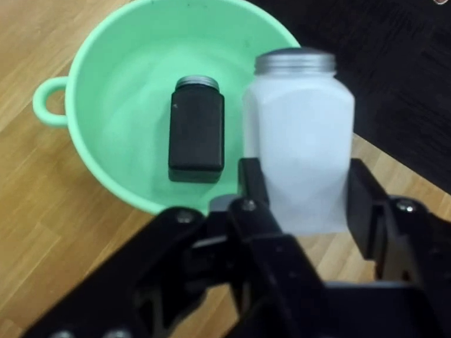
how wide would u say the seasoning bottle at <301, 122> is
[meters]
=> ~0.040 m
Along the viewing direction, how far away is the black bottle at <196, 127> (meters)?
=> ~0.276 m
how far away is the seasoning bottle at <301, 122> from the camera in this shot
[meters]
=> ~0.156 m
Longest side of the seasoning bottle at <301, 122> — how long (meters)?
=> ~0.070 m
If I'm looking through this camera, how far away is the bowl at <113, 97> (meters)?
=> ~0.313 m
